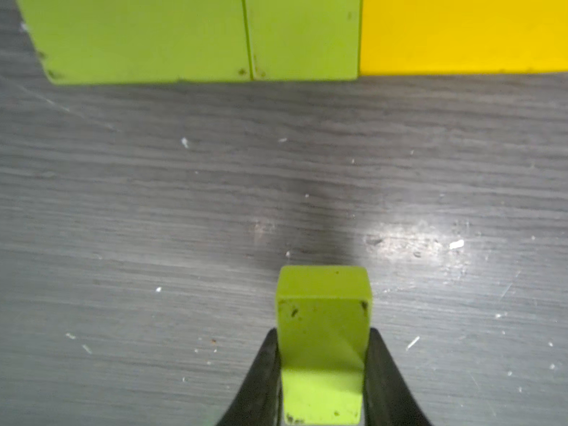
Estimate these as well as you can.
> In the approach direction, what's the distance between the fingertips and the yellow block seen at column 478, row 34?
0.5 in
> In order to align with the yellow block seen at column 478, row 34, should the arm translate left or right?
Right
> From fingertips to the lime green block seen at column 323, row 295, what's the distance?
1.4 in
